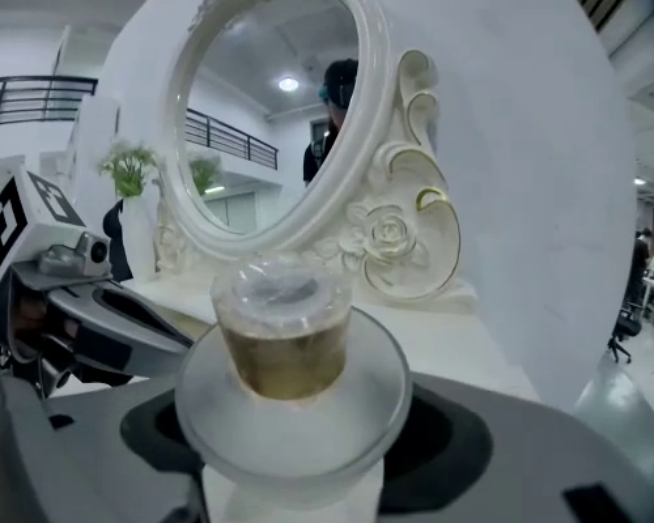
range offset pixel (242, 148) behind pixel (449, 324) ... 347 centimetres.
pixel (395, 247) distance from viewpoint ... 22 centimetres.
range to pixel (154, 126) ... 33 centimetres.
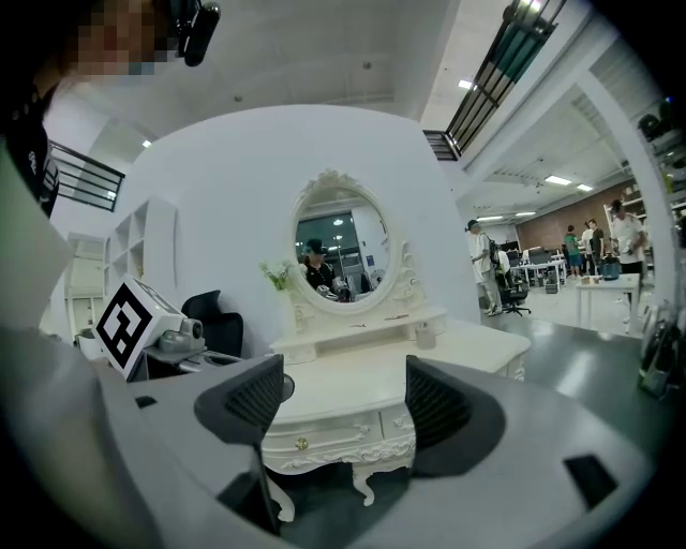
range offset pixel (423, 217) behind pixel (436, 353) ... 31 centimetres.
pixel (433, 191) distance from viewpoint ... 77 centimetres.
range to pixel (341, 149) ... 78 centimetres.
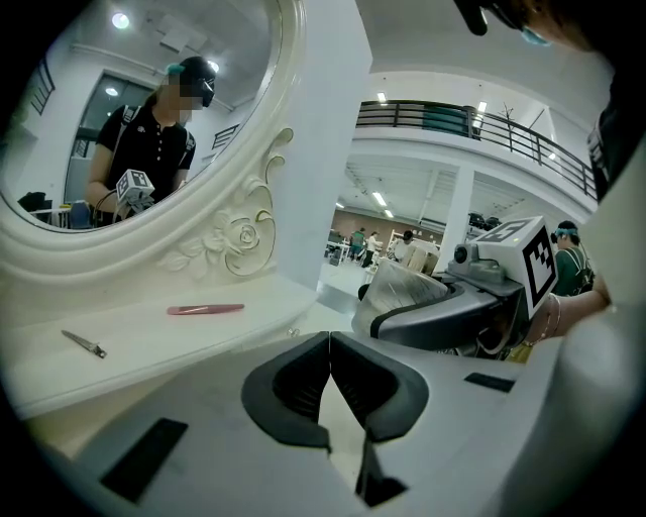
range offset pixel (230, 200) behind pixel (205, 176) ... 5 centimetres.
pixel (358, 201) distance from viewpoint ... 399 centimetres.
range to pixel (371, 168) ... 292 centimetres.
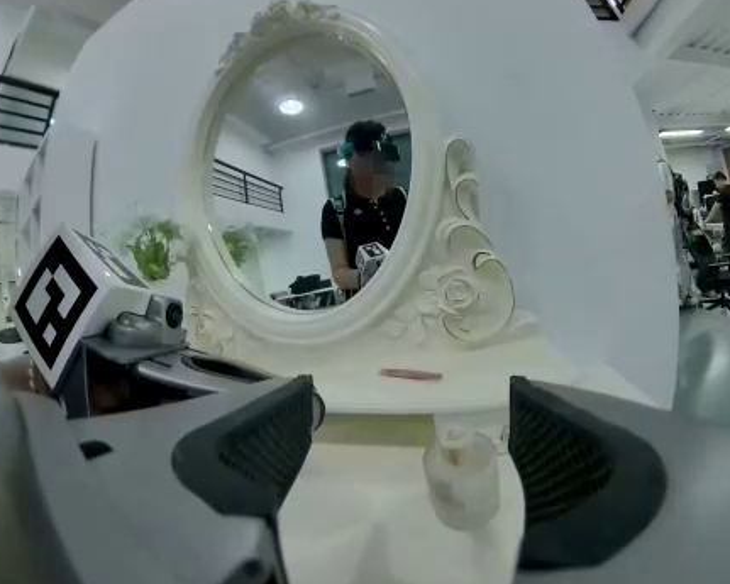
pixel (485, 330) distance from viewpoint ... 36 centimetres.
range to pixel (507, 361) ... 31 centimetres.
